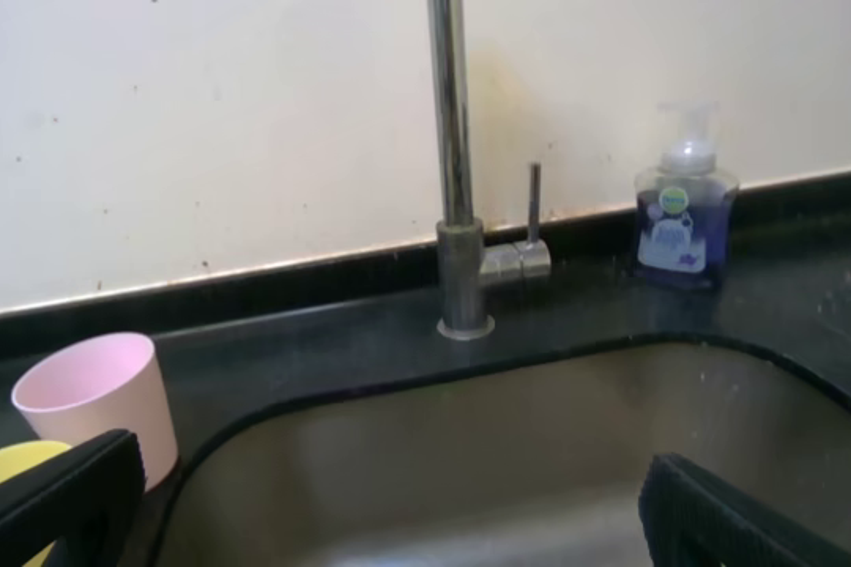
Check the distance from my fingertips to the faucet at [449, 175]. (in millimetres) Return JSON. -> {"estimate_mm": 324}
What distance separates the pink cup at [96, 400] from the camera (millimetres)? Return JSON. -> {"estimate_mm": 282}
